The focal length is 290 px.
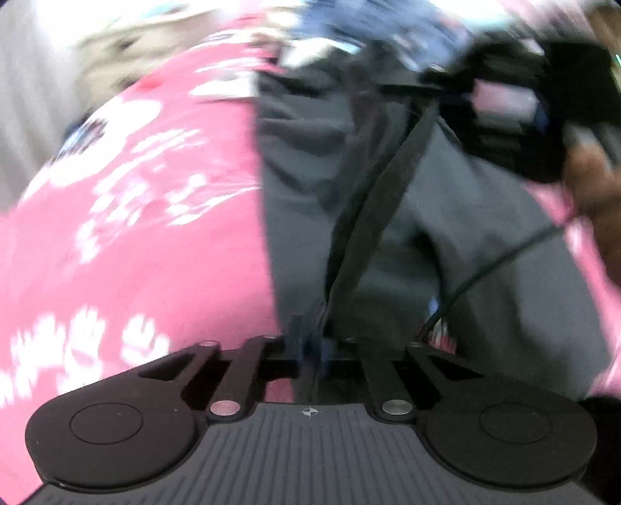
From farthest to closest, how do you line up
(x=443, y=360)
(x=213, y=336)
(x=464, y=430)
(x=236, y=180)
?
(x=236, y=180) → (x=213, y=336) → (x=443, y=360) → (x=464, y=430)

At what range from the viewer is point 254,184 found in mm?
272

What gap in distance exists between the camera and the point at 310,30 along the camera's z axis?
46.5cm

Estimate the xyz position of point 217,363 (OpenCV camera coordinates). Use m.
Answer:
(-0.031, 0.035, 0.087)

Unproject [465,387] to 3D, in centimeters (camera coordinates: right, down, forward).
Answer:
(4.0, 3.5, 6.3)

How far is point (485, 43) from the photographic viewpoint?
0.10m

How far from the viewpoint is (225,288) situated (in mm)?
202

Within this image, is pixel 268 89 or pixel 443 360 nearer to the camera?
pixel 443 360

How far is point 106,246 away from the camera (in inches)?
7.73

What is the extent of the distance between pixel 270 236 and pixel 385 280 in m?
0.10

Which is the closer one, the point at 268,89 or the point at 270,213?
the point at 270,213

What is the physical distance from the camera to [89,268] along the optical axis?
18.2 cm

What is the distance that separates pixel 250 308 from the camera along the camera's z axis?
197mm

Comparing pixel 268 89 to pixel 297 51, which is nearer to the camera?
pixel 268 89

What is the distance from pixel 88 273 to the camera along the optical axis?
18.0 cm

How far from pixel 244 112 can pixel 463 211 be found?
12.02 inches

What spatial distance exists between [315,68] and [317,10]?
0.27 metres

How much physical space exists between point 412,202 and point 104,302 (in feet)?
0.94

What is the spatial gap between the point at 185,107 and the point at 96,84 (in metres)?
1.06

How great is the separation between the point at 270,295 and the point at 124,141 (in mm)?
273

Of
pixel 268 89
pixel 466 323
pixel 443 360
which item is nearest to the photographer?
pixel 443 360

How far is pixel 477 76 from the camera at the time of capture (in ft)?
0.37

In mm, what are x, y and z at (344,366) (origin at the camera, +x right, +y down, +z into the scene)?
(11, 38, 94)
